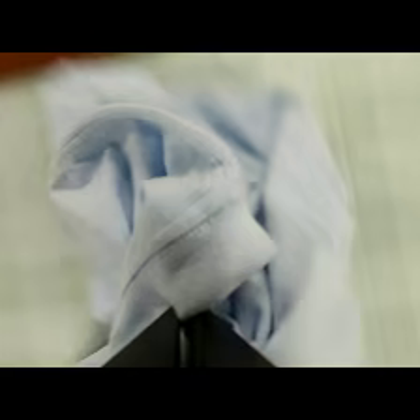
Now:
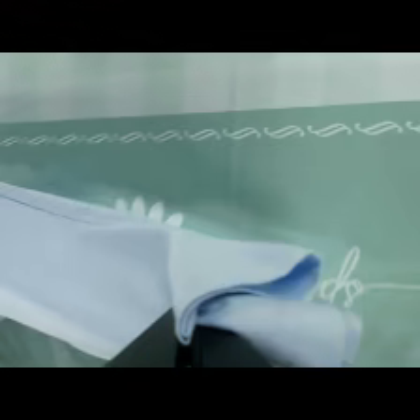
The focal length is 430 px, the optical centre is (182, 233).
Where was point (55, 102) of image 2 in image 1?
out of view
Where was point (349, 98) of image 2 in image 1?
out of view
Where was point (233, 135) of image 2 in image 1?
out of view
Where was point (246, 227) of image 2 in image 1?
out of view
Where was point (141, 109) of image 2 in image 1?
out of view
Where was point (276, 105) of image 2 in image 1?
out of view
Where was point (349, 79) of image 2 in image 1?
out of view
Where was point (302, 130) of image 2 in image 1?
out of view
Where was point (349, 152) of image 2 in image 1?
out of view
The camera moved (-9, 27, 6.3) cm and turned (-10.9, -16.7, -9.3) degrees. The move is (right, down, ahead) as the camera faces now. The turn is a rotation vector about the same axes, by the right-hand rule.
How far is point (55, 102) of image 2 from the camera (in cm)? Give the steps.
Match in image 1: out of view, so can't triangulate
Estimated depth ~ 43.0 cm
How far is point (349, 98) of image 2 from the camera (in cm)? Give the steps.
Match in image 1: out of view, so can't triangulate
Estimated depth ~ 33.1 cm
